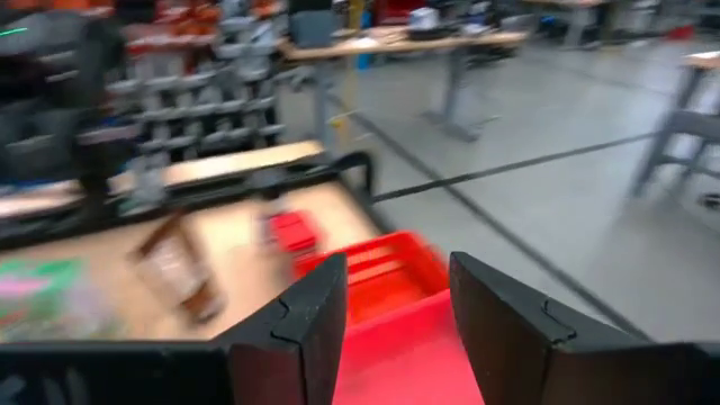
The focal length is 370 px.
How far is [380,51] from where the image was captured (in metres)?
2.160

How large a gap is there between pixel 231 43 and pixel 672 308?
2.407 m

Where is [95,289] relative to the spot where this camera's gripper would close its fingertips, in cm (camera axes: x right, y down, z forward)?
(-25.4, 5.8, 21.9)

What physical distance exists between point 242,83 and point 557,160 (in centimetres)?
224.3

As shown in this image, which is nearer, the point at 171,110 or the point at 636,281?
the point at 636,281

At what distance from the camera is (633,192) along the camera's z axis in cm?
232.1

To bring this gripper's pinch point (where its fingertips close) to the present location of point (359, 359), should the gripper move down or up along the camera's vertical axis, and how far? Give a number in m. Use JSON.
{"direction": "down", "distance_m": 0.128}

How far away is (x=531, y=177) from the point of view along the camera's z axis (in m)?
2.466

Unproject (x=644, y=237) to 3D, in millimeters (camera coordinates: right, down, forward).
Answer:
(1510, 172, 1929)

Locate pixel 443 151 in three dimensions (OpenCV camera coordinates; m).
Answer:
(0.623, -0.415, 2.778)

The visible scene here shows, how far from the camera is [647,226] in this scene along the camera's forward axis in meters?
2.015

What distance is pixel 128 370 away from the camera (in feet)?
0.116

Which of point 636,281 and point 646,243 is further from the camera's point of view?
point 646,243

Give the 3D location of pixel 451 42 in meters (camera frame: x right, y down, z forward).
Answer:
(0.588, -1.074, 2.378)

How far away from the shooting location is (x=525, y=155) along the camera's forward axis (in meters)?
2.724

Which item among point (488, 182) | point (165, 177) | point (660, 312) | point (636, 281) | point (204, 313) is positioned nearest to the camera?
point (204, 313)

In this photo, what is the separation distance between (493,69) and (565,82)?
2.906 feet

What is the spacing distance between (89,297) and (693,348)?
400 millimetres

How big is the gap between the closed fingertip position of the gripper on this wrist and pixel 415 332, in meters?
0.285

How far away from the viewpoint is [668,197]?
7.457 ft

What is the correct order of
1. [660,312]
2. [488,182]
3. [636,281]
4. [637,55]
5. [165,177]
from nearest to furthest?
[165,177] → [660,312] → [636,281] → [488,182] → [637,55]

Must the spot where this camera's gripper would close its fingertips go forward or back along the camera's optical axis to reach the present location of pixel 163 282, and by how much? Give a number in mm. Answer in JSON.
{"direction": "forward", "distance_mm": 242}

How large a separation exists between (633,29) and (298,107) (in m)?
4.862

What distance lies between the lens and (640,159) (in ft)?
8.896

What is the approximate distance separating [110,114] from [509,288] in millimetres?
423

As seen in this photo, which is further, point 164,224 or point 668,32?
point 668,32

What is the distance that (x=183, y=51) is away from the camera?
5.976 ft
